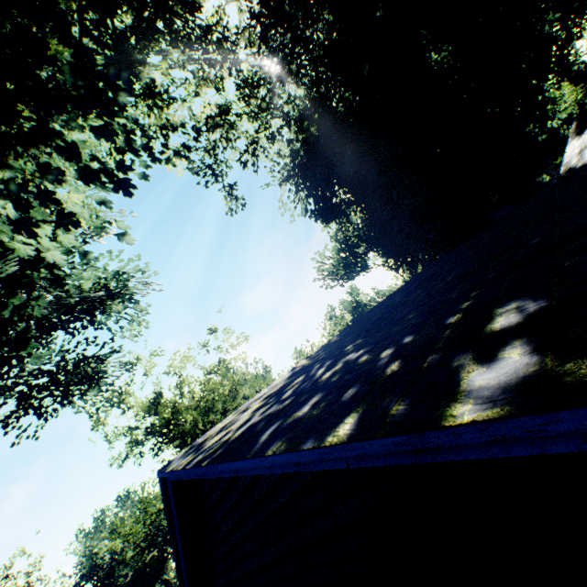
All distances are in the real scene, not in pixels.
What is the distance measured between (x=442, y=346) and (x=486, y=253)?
421cm

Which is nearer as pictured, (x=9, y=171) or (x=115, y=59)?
(x=9, y=171)

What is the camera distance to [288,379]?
552cm

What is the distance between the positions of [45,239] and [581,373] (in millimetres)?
7651

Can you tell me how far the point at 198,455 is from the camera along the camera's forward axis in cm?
375

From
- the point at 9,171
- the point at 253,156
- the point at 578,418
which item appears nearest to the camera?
the point at 578,418

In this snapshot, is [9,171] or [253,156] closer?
[9,171]

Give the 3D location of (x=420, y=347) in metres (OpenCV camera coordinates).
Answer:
(1.01, 0.43, 2.34)

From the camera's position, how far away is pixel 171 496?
473cm

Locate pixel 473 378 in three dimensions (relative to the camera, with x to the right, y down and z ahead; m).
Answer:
(0.84, 0.40, 1.37)

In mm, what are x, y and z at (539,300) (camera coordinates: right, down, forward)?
(1484, 41, 1769)

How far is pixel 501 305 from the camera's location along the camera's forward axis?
2.10 m

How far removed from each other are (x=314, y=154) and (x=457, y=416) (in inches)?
634

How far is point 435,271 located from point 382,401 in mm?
7500

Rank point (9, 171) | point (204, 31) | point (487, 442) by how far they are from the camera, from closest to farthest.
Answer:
point (487, 442), point (9, 171), point (204, 31)

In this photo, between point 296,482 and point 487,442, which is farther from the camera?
point 296,482

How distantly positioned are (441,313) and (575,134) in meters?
26.0

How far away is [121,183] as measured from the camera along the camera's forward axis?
462 centimetres

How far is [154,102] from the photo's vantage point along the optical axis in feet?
23.0

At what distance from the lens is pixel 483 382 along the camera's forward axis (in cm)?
129

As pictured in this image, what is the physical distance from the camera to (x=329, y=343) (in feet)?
23.8

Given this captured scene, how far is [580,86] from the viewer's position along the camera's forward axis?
5369 cm

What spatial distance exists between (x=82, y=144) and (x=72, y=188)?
14.0 meters
